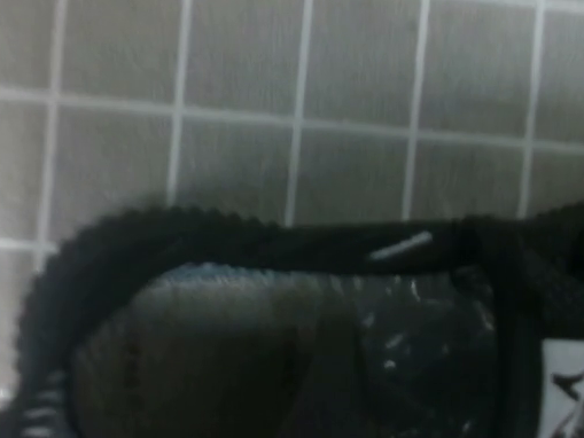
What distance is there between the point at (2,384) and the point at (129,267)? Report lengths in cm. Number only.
5.5

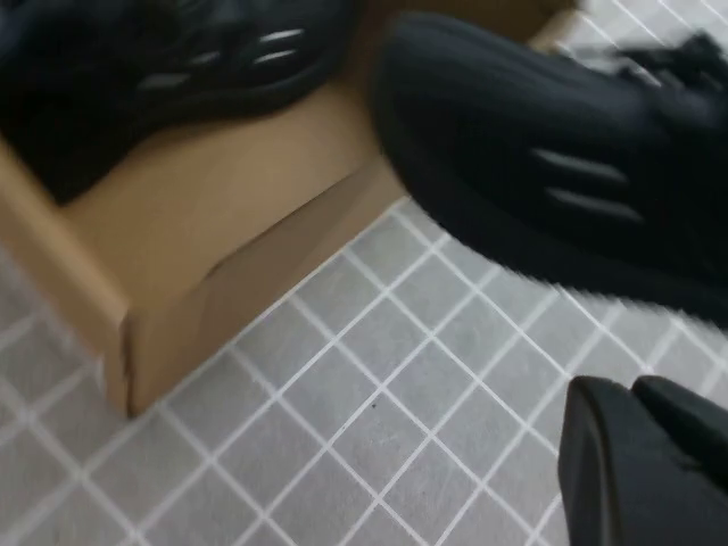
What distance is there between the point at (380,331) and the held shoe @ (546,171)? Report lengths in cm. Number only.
21.8

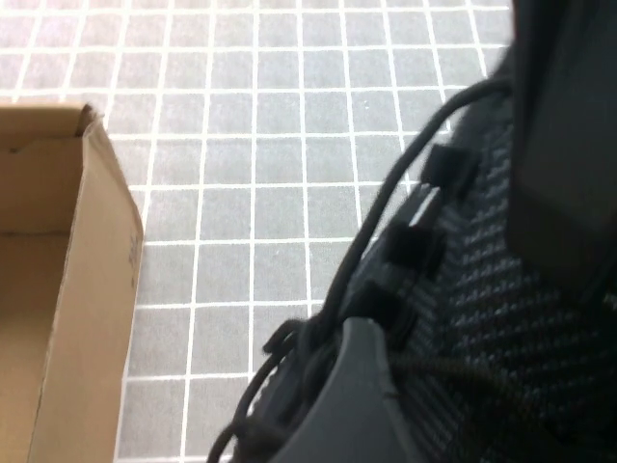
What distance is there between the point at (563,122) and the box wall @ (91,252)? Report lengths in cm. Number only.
25.3

